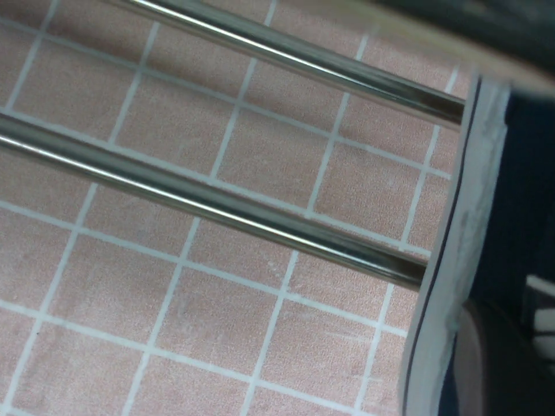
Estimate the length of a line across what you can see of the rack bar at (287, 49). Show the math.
True size ≈ 1.5 cm
Endpoints: (281, 66), (292, 37)
Size in pixels = √((292 − 281)² + (66 − 37)²) = 31 px
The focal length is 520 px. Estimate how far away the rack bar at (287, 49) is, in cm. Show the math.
Depth = focal length × true size / size in pixels = 520 × 1.5 / 31 = 25.2 cm
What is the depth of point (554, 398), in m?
0.073
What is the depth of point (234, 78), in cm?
25.3
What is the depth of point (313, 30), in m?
0.261
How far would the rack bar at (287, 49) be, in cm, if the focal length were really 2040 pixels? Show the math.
Depth = focal length × true size / size in pixels = 2040 × 1.5 / 31 = 98.7 cm
